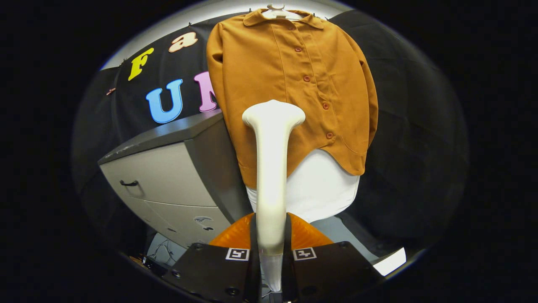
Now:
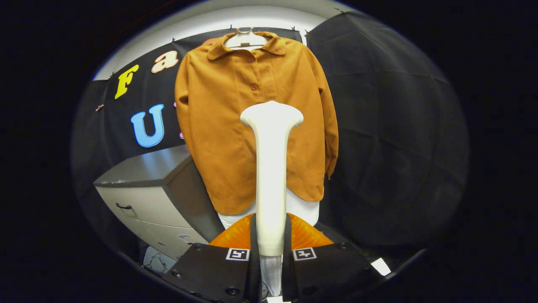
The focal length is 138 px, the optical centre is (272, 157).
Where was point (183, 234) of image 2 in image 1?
[201, 216]
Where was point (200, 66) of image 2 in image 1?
[236, 30]
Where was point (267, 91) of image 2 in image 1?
[312, 54]
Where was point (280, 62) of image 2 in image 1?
[320, 34]
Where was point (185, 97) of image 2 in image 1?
[220, 55]
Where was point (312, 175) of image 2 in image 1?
[358, 143]
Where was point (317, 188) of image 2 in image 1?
[361, 159]
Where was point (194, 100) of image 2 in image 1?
[230, 56]
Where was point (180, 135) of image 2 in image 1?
[201, 109]
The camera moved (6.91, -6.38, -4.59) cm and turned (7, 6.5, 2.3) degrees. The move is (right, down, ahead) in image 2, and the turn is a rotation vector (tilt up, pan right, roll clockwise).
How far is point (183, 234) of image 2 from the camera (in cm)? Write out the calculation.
Same point in image 1: (201, 216)
Lens distortion: too large to triangulate
Estimated depth ≈ 27.1 cm
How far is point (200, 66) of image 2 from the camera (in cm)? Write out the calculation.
Same point in image 1: (236, 30)
Lens distortion: too large to triangulate
Estimated depth ≈ 26.6 cm
